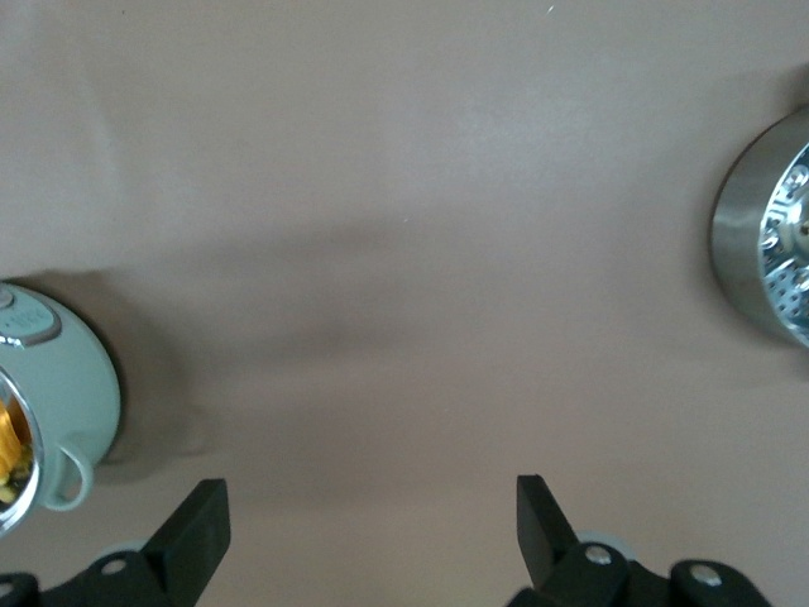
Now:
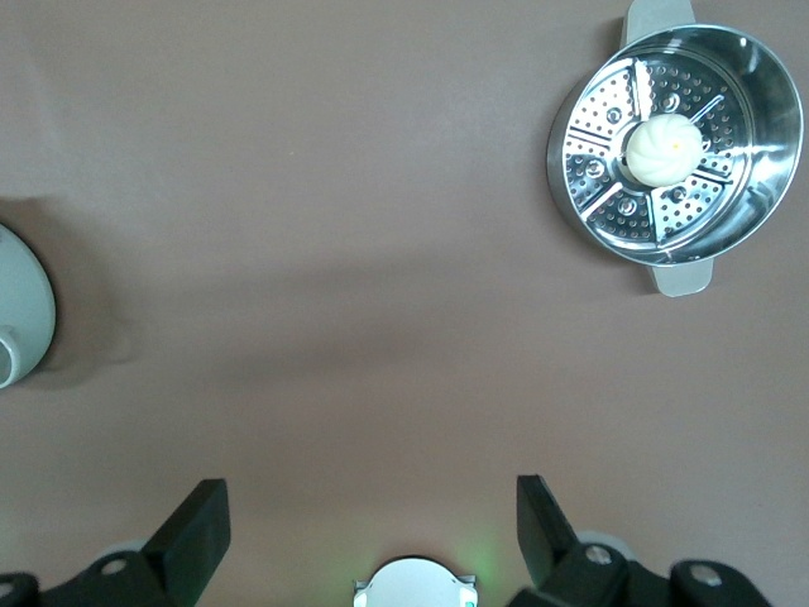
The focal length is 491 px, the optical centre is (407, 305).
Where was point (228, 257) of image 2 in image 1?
[324, 338]
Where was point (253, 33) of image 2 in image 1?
[365, 80]
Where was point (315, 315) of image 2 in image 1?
[425, 403]
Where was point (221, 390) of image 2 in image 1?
[310, 484]
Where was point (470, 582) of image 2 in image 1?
out of view
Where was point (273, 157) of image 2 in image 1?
[383, 224]
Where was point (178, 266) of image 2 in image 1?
[265, 347]
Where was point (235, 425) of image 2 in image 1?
[325, 523]
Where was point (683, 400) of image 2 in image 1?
out of view
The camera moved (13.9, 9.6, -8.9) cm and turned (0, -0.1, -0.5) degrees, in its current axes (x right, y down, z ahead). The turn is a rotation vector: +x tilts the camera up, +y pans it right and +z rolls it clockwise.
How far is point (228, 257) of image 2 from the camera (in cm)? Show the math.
Same point in image 1: (324, 338)
Lens distortion: small
With the camera's turn undone = (324, 338) rotated by (0, 0.1, 0.5) degrees = (325, 337)
Disparity in x = 325 - 228 = 97 px
Pixels from centre = 325 - 407 = -82 px
Depth = (focal length * move right - pixels from centre * move ahead) / disparity = (491 * 13.9 - (-82) * (-8.9)) / 97 = (6824.9 - 729.8) / 97 = 6095.1 / 97 = 62.8 cm
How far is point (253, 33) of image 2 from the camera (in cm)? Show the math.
Same point in image 1: (365, 80)
Lens distortion: small
With the camera's turn undone = (365, 80) rotated by (0, 0.1, 0.5) degrees = (368, 80)
Disparity in x = 368 - 253 = 115 px
Pixels from centre = 368 - 407 = -39 px
Depth = (focal length * move right - pixels from centre * move ahead) / disparity = (491 * 13.9 - (-39) * (-8.9)) / 115 = (6824.9 - 347.1) / 115 = 6477.8 / 115 = 56.3 cm
